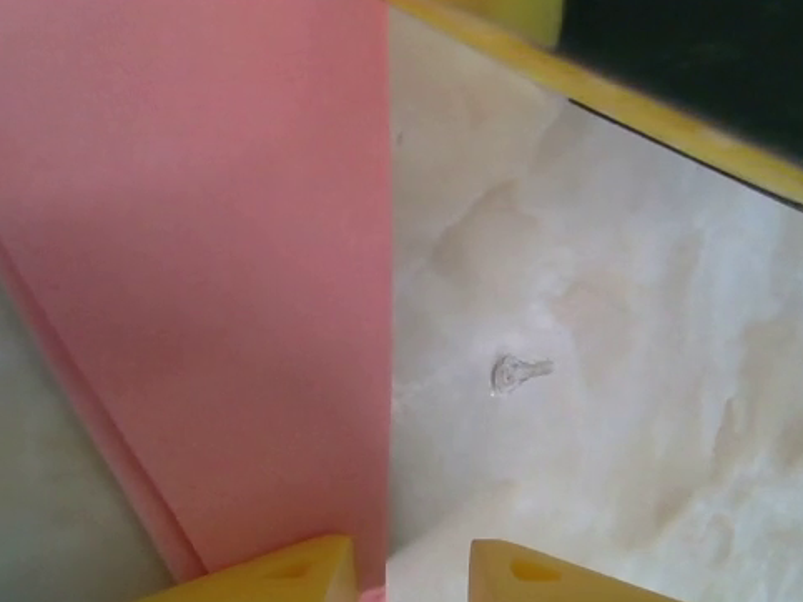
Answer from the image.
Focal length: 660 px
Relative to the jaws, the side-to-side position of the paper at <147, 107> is 0.027 metres left.
